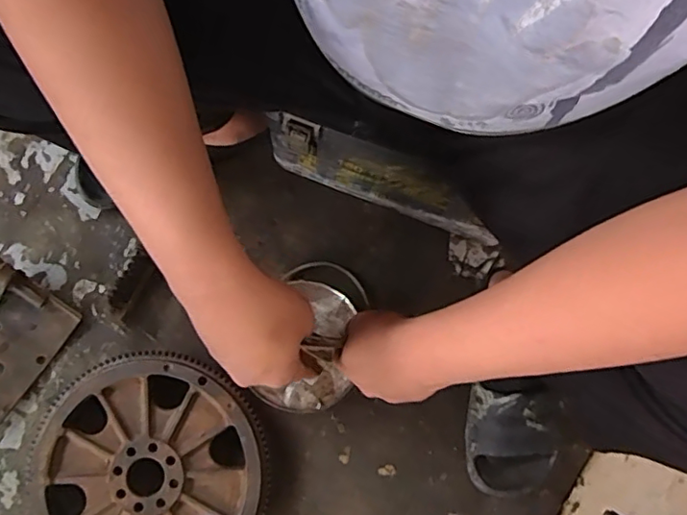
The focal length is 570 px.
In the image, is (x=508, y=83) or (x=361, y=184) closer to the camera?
(x=508, y=83)

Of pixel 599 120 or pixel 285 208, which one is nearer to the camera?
pixel 599 120

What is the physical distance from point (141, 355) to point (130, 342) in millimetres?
51

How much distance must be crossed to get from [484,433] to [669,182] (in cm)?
47.9

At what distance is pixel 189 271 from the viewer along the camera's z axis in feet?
1.21

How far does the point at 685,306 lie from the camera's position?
30.4cm

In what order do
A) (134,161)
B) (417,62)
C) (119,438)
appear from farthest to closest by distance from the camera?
(119,438)
(417,62)
(134,161)

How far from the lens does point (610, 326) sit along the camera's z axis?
337 millimetres

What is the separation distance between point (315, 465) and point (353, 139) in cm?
44.0

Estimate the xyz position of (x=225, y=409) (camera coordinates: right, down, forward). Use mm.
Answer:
(-157, 202, 742)

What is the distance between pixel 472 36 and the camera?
33.4cm

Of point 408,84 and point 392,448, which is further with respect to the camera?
point 392,448

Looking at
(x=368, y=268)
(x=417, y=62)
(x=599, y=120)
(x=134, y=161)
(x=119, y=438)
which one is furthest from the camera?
(x=368, y=268)

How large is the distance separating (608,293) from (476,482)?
49.4 centimetres

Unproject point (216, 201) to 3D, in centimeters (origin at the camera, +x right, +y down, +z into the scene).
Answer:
(-8.5, -3.8, 37.5)

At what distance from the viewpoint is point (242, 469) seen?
0.73 metres

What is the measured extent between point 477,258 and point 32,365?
25.35 inches

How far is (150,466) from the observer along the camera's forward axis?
0.72m

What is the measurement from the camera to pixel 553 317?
36.3 centimetres

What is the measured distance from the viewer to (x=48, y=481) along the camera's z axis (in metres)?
0.70

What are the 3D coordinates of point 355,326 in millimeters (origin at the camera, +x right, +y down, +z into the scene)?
(10, 63, 521)

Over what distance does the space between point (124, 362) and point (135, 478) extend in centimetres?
15.0

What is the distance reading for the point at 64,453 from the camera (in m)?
0.72
